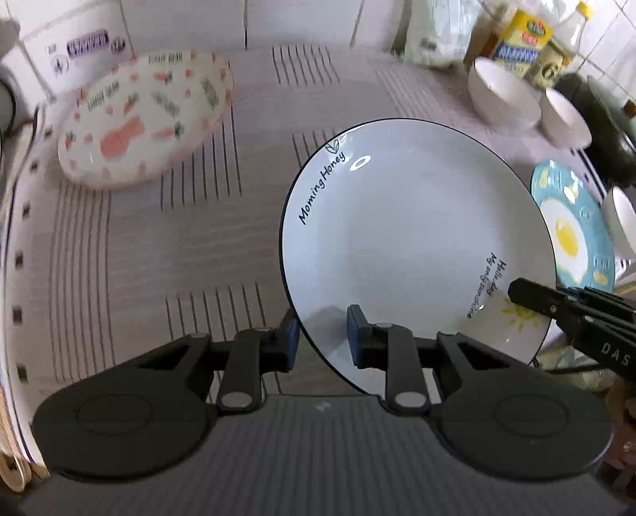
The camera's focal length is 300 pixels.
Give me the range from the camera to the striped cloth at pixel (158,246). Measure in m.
0.219 meters.
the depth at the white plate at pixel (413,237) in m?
0.201 meters.
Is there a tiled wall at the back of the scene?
Yes, white tiles are visible behind the counter.
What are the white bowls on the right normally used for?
They are normally used for holding or serving food such as soup, rice or cereal.
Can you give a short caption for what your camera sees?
A black gripper reaches toward a large round plate on a striped cloth, with other dishes and bottles around it.
